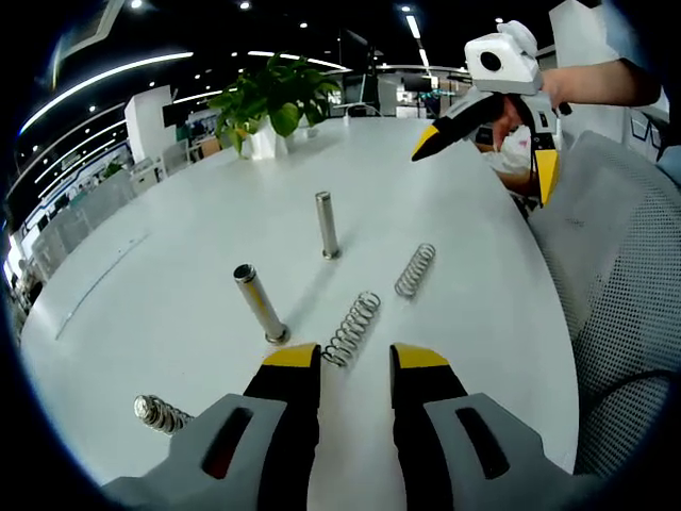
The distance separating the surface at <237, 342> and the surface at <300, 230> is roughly 14 centimetres.
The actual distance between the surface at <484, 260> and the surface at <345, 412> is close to 17 centimetres.
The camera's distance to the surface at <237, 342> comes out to 13 centimetres.
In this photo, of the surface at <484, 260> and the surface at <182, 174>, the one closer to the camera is the surface at <484, 260>.
